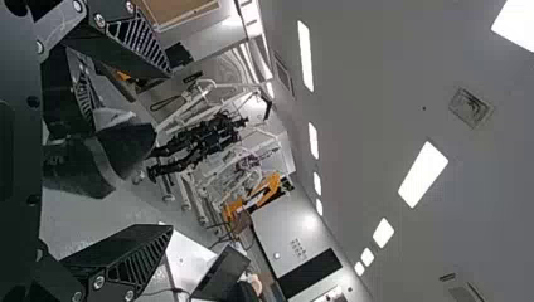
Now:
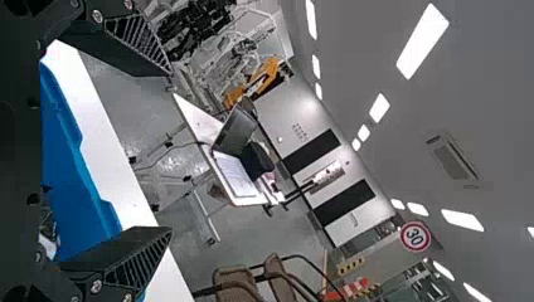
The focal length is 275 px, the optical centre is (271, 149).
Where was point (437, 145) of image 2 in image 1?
[453, 284]
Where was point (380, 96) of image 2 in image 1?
[384, 221]
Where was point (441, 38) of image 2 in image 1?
[443, 173]
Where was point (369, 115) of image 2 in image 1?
[372, 238]
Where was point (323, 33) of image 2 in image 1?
[324, 154]
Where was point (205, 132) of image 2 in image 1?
[188, 272]
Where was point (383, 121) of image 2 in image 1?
[388, 247]
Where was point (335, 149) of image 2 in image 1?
[336, 271]
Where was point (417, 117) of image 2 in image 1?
[426, 248]
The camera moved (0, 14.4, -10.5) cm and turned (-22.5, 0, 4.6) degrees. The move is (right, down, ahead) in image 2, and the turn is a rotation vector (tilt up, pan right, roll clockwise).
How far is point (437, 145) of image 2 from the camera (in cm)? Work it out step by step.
Same point in image 1: (453, 284)
Lens distortion: small
Without the rotation = (453, 284) rotated by (22.5, 0, -4.6) degrees = (441, 153)
Parallax in y = 153 − 145 = 8 px, too small to triangulate
Depth ≈ 389.0 cm
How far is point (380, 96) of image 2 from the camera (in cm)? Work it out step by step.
Same point in image 1: (384, 221)
Lens distortion: small
Without the rotation = (384, 221) rotated by (22.5, 0, -4.6) degrees = (383, 102)
Parallax in y = 102 − 96 = 6 px, too small to triangulate
Depth ≈ 482.0 cm
